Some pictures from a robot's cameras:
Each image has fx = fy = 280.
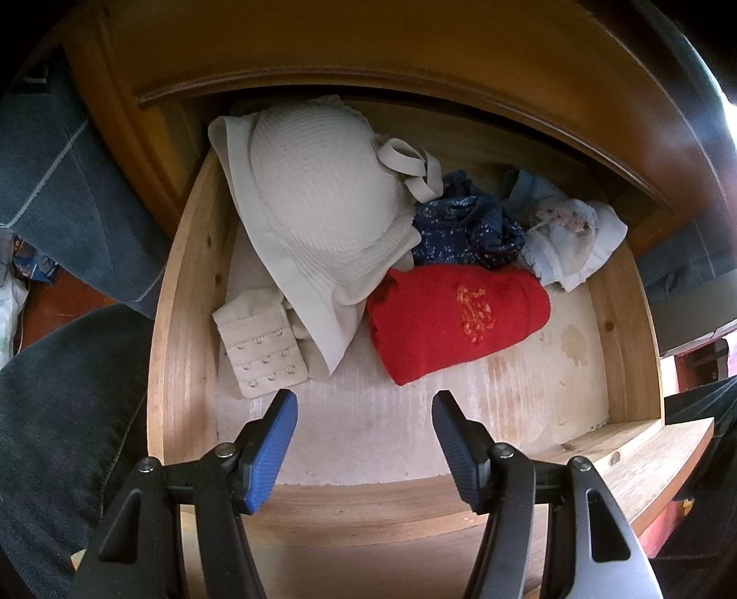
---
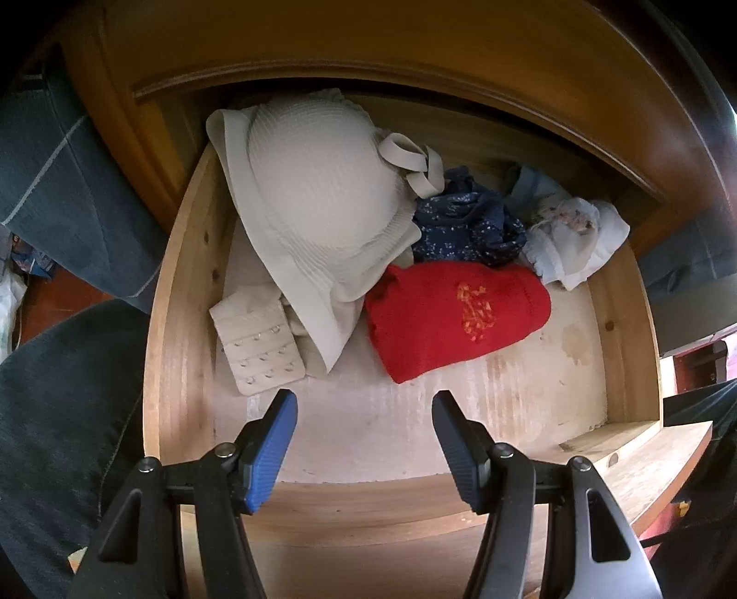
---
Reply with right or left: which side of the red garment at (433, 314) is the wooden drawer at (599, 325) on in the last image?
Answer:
Right.
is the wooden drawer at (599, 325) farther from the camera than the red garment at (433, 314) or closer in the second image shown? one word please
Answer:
Farther.
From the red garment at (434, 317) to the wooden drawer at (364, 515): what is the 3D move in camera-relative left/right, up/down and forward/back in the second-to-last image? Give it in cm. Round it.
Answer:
4 cm to the left, 9 cm down, 3 cm back.
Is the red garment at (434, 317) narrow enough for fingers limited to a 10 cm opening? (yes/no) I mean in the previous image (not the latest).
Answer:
Yes.
